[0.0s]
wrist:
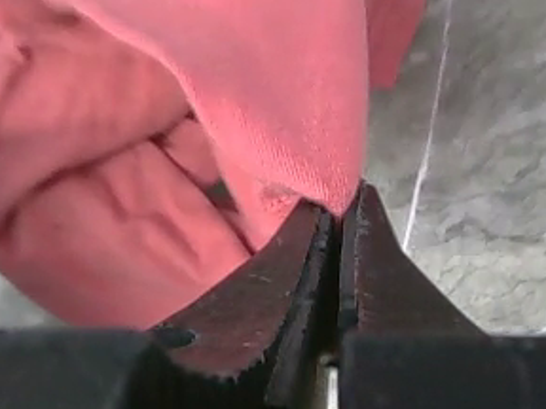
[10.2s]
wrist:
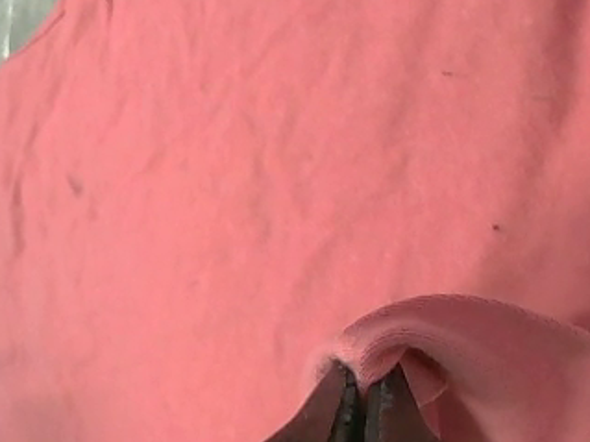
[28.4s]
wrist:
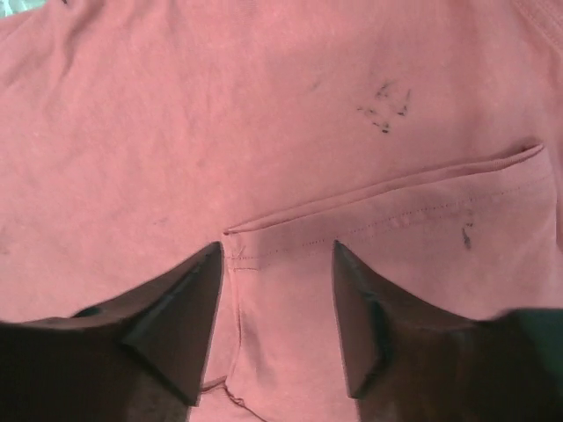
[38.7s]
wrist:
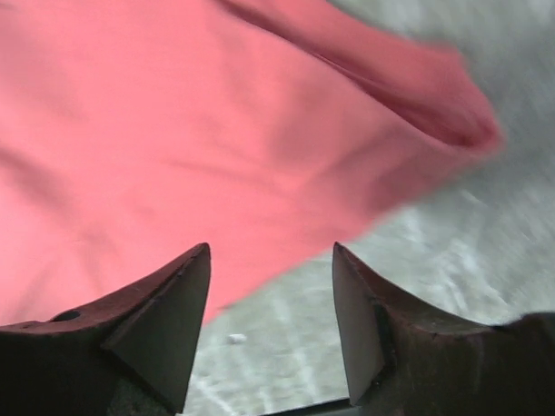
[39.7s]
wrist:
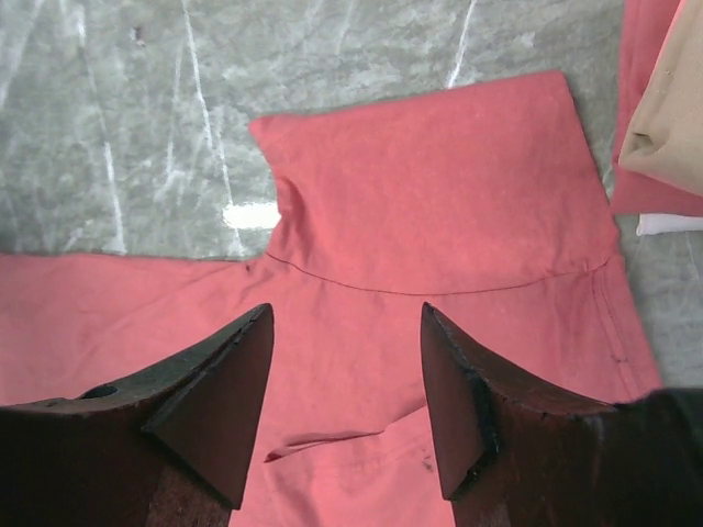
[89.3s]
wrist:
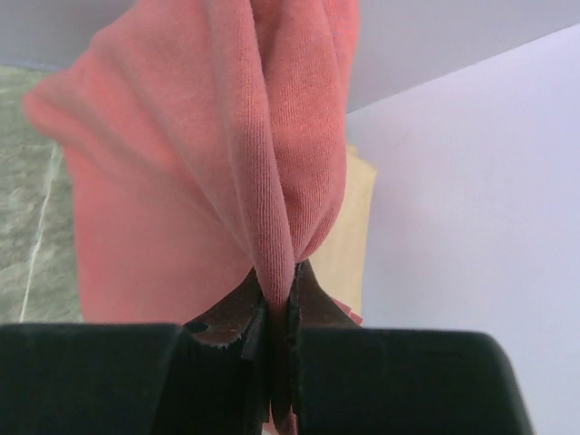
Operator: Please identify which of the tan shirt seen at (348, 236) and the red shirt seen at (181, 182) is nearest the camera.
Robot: The red shirt.
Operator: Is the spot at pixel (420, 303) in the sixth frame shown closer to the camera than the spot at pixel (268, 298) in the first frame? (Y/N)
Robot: N.
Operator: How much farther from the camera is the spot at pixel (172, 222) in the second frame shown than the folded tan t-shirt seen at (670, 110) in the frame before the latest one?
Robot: 23.5 centimetres.
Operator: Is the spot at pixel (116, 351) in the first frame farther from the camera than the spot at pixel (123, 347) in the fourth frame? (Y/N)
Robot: N.
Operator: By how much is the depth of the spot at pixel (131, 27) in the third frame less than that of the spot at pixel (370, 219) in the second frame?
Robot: 9.0 centimetres.
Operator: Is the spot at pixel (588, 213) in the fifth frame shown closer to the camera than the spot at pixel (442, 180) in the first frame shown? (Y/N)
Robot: Y.
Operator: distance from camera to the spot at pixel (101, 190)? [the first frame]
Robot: 35.9 centimetres.
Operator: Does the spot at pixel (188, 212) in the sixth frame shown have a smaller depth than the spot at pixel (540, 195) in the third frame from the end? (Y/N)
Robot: N.
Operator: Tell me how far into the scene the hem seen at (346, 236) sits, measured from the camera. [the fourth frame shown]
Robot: 19.2 centimetres.
